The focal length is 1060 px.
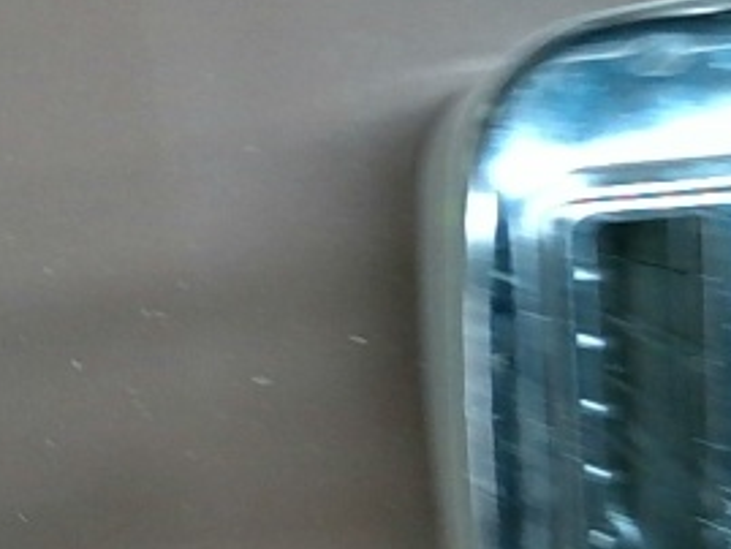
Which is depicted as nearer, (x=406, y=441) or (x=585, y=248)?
(x=585, y=248)

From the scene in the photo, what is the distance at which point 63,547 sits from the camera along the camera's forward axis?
1.578ft

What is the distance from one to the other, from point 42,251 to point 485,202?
0.820 ft

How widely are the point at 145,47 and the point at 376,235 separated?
0.13 meters

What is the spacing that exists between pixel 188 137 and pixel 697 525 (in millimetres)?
270

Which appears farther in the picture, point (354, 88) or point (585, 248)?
point (354, 88)

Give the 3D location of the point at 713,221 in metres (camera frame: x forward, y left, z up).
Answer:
(0.299, -0.094, 0.014)

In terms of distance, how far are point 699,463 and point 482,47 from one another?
22.5 centimetres

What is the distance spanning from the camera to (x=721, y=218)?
29.8 centimetres

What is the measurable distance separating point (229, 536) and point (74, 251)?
0.494 feet

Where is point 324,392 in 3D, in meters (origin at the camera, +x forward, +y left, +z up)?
(0.478, 0.019, -0.054)

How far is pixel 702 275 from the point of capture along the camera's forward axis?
30.1 cm

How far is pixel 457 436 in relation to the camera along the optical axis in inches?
12.29

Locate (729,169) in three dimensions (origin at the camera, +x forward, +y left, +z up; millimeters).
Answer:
(293, -96, 27)

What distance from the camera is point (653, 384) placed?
1.074ft

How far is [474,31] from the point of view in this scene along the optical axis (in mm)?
467

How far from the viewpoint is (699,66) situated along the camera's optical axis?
0.29 metres

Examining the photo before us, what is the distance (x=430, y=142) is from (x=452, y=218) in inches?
6.40

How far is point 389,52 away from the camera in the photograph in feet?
1.53

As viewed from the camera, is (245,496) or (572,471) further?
(245,496)

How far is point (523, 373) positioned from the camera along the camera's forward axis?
302 mm
